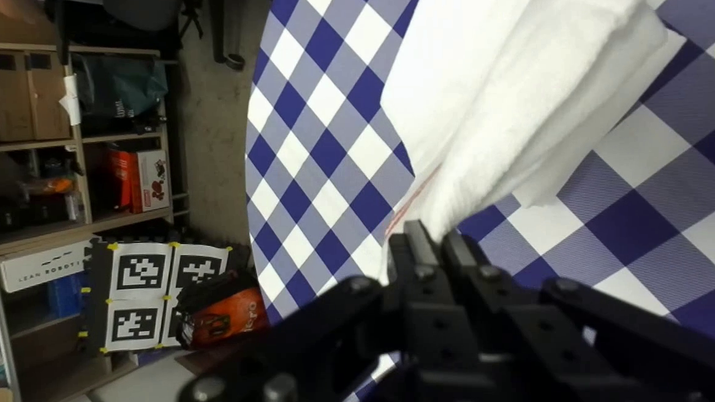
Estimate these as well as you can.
- the spot at <670, 259> rearward offset from the spot at <622, 305>: 206 mm
- depth of the long white box located at <45, 266>: 1631 mm
- depth at the spot at <213, 231>: 2114 mm
- measured depth of the spot at <682, 90>: 302 mm
- farther from viewpoint the spot at <570, 292> vs the spot at <77, 206>: The spot at <77, 206>
